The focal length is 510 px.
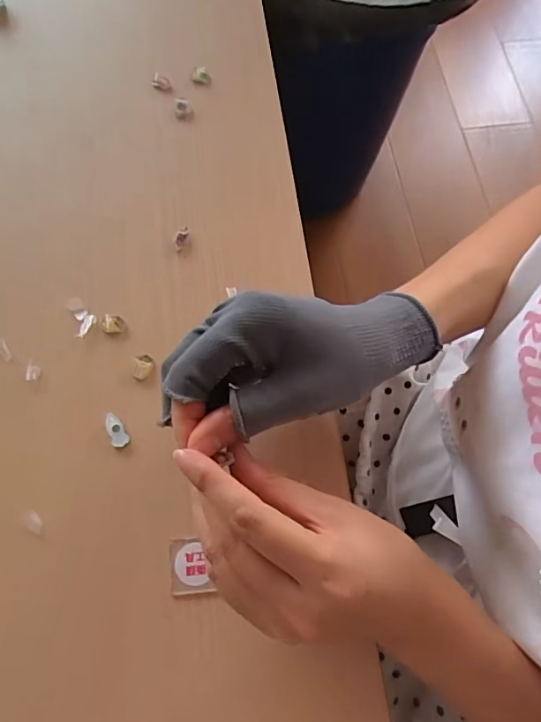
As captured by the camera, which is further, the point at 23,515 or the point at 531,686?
the point at 23,515

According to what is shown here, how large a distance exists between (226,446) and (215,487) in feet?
0.099

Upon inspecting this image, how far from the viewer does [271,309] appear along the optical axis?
23.9 cm

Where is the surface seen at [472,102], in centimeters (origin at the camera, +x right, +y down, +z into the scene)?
(56.2, -71.7, 148.9)

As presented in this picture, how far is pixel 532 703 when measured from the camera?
24.9 centimetres

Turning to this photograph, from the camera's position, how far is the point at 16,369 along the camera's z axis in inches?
12.45

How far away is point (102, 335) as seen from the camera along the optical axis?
329 mm

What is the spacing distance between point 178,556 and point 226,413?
10.3cm

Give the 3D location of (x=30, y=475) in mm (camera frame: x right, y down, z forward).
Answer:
(-141, 67, 290)

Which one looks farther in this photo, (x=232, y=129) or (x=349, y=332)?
(x=232, y=129)

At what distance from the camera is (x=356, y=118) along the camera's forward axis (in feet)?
3.092

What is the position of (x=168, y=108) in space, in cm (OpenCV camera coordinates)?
(-8.1, -19.9, 40.9)

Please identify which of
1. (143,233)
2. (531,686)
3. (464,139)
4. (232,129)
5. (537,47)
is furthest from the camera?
(537,47)

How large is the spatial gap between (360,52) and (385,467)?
61.3 centimetres

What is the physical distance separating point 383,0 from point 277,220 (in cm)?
57.8

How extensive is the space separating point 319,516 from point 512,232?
0.745 feet

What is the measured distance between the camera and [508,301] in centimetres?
31.9

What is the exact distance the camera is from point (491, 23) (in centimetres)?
144.1

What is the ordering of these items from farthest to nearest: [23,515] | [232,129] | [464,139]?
1. [464,139]
2. [232,129]
3. [23,515]

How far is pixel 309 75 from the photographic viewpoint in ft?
2.620

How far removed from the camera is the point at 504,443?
0.277m

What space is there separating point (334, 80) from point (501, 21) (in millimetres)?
912

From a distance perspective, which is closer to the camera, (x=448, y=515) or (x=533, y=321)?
(x=533, y=321)
